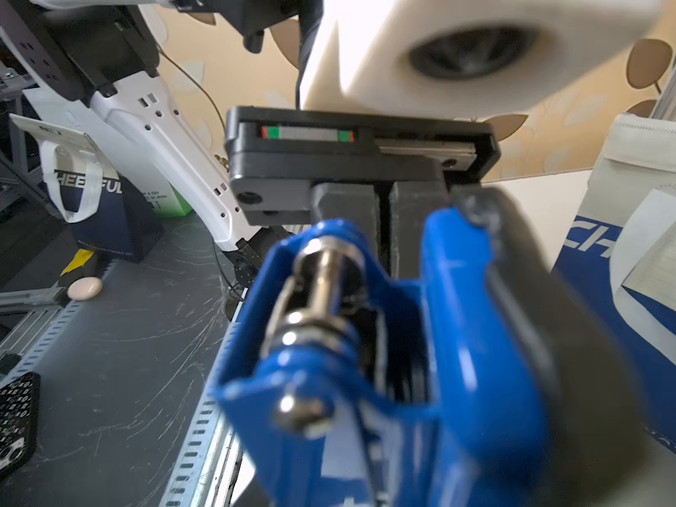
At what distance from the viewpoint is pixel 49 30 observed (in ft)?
0.881

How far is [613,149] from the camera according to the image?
21.9 cm

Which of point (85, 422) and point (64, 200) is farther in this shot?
point (64, 200)

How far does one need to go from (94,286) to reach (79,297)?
1.19 inches

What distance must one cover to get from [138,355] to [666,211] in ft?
2.319

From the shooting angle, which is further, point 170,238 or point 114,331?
point 170,238

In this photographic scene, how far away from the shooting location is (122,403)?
0.468 m

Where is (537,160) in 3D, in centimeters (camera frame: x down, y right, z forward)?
(-20.9, 48.0, 62.5)

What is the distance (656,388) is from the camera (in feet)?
0.789

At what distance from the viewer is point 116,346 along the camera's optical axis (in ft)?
1.786

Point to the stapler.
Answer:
[397,352]

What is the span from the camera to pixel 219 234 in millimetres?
394

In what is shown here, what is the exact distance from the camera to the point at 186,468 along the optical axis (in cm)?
38.0

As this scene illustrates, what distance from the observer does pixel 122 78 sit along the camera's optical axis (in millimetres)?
308

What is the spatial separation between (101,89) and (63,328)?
0.511 metres

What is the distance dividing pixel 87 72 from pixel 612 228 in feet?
1.666

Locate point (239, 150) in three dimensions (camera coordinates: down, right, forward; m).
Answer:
(-0.031, -0.031, 0.096)
